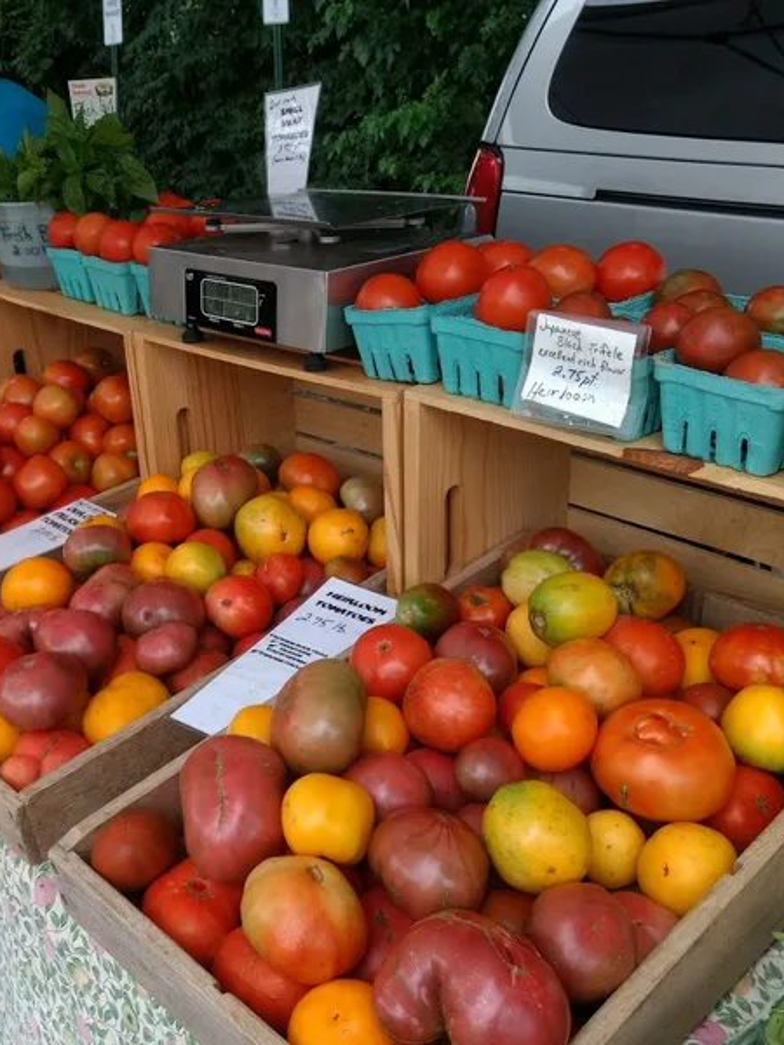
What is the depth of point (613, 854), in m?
1.19
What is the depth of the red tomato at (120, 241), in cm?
212.1
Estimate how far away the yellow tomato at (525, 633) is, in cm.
152.3
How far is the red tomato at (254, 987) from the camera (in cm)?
108.9
